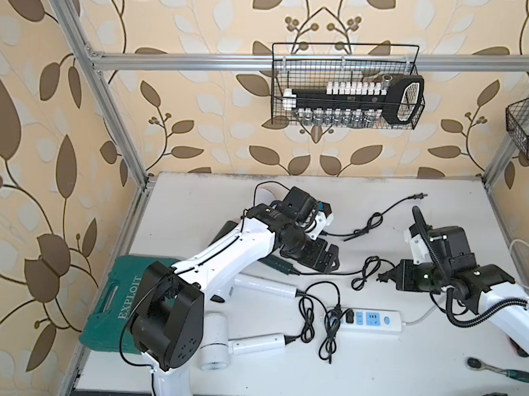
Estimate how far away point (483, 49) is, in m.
0.922
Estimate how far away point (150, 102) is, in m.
1.052
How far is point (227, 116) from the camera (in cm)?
107.6
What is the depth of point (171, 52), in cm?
94.3
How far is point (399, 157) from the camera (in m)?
1.201
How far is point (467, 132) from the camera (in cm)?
112.2
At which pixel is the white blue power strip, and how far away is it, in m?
(375, 320), 0.887 m
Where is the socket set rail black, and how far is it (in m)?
(398, 98), 0.852 m
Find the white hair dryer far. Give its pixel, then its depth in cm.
(375, 219), 111.2 cm
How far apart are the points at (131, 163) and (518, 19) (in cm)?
116.5
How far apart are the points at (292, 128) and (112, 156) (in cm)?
56.2
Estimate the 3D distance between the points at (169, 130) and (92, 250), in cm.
41.8
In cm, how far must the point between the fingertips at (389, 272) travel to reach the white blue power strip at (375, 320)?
12.8
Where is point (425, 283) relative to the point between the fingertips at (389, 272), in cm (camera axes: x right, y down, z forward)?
3.4, -0.1, -13.6
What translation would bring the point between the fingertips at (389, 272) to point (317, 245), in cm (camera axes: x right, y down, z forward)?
-17.5, -7.2, -7.8
